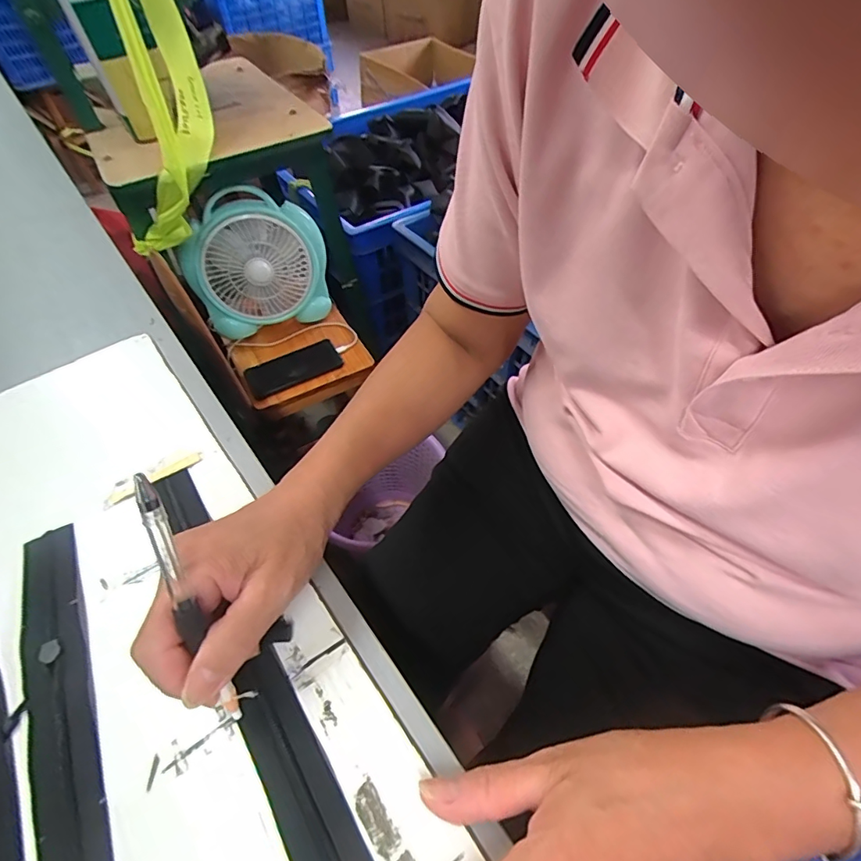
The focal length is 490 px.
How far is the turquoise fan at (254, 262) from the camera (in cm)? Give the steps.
Opposite edges: (176, 258), (327, 258)
Physical span ≈ 27.4 cm
Span in pixels = 327 − 176 = 151 px
Distance = focal length × physical span ÷ span in pixels = 490 × 27.4 ÷ 151 = 88.9 cm
